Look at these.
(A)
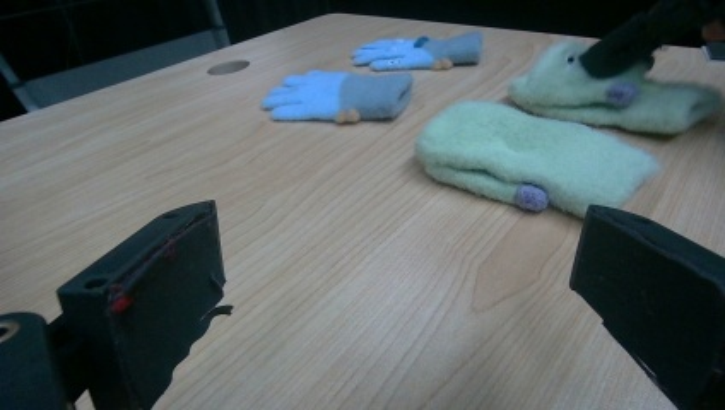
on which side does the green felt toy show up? right
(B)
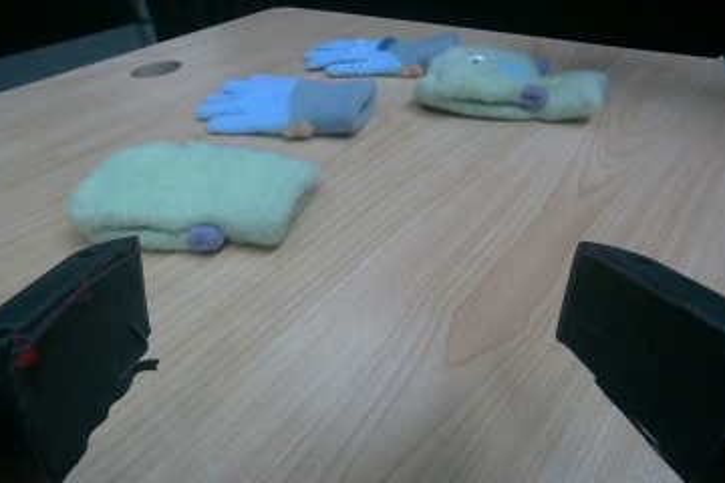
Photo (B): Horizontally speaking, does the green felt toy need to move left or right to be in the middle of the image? right
